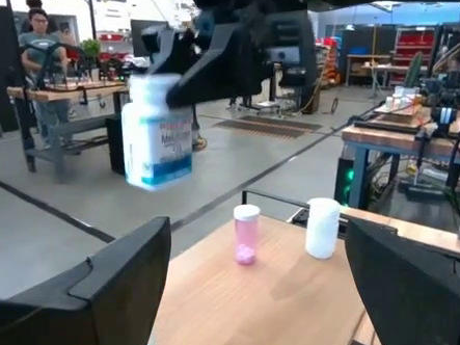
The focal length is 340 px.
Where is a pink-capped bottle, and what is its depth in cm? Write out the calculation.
Pixel: (247, 211)
Edge pixels: (246, 205), (246, 264)
Size in the image = 264 − 205 = 59 px
Physical size ≈ 6.5 cm
Depth = focal length × physical size / size in the image = 340 × 6.5 / 59 = 37.5 cm
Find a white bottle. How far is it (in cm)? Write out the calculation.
Pixel: (155, 125)
Edge pixels: (156, 75), (156, 190)
Size in the image = 190 − 75 = 115 px
Physical size ≈ 8.9 cm
Depth = focal length × physical size / size in the image = 340 × 8.9 / 115 = 26.3 cm
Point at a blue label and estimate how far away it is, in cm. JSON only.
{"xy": [173, 169], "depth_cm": 27.9}
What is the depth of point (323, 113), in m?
5.86
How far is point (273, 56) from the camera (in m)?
0.30
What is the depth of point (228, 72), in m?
0.27
